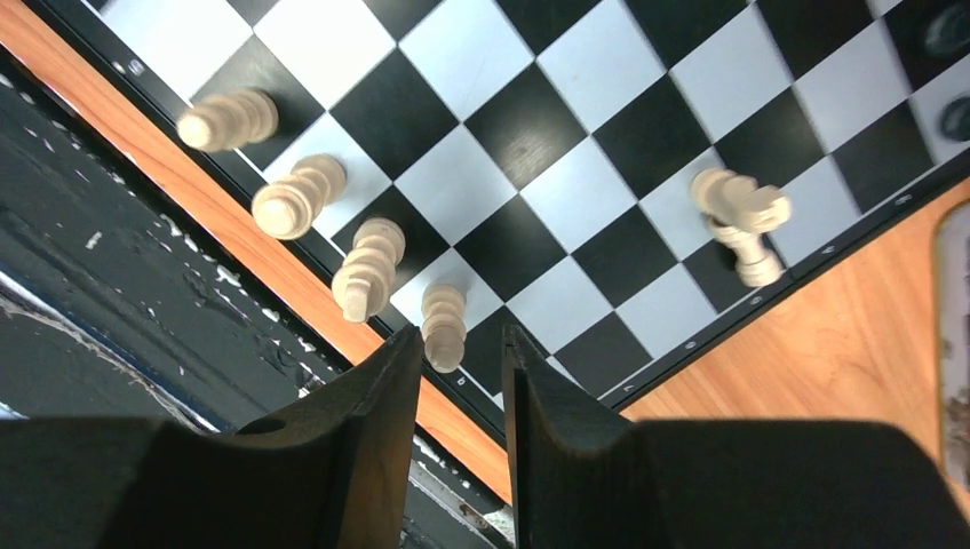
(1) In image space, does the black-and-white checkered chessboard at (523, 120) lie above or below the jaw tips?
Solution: Above.
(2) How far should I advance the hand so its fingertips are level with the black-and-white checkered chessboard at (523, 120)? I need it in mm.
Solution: Approx. 66 mm.
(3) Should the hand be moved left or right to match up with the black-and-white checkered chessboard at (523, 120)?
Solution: Right.
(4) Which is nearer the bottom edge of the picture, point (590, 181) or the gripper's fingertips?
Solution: The gripper's fingertips.
